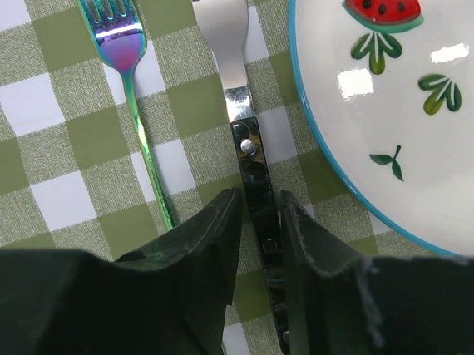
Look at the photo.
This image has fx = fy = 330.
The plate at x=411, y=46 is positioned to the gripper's right.
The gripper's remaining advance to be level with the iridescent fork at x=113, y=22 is fifty-seven millimetres.
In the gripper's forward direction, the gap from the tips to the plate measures forty-seven millimetres.
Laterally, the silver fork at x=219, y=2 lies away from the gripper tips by nineteen millimetres left.
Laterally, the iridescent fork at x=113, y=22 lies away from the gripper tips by sixty-six millimetres left.
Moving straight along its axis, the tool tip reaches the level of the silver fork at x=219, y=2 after sixty-four millimetres.
